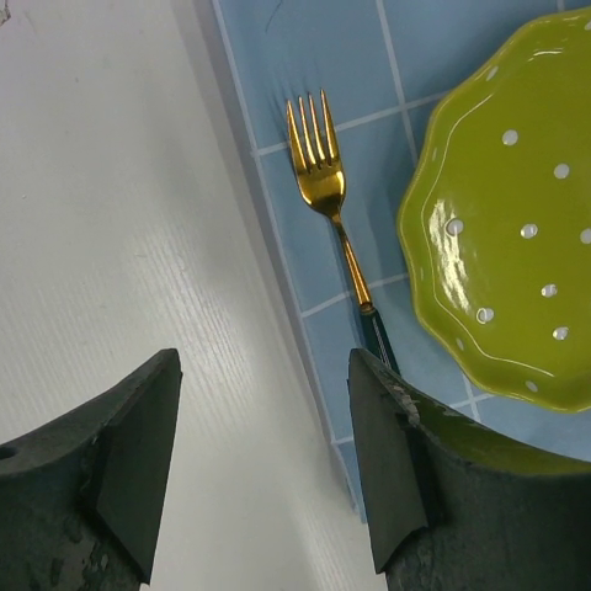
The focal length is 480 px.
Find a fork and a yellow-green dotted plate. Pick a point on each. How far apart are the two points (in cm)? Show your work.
Fork: pixel (318, 166), depth ~ 23.5 cm
Yellow-green dotted plate: pixel (528, 209), depth ~ 23.8 cm
Offset in the image plane ~ 10.8 cm
Depth offset = 23.8 - 23.5 = 0.3 cm
Total distance = sqrt(offset in the image plane**2 + depth offset**2) = sqrt(10.8**2 + 0.3**2) = 10.8 cm
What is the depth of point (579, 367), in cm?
25.9
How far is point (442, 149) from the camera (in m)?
0.224
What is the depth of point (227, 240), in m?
0.248
